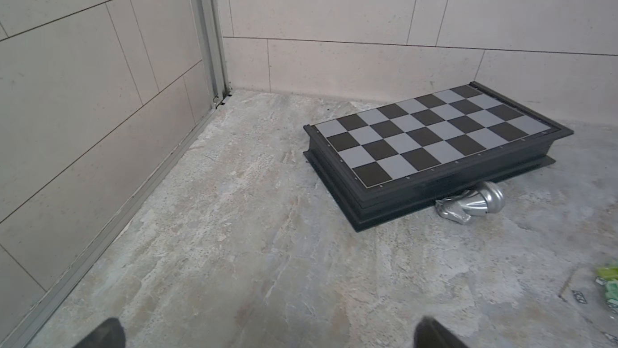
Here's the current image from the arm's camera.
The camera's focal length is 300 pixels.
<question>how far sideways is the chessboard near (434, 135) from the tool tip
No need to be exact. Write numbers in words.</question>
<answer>right by eighteen centimetres</answer>
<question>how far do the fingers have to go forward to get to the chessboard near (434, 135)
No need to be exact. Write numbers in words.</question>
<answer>twenty-four centimetres</answer>
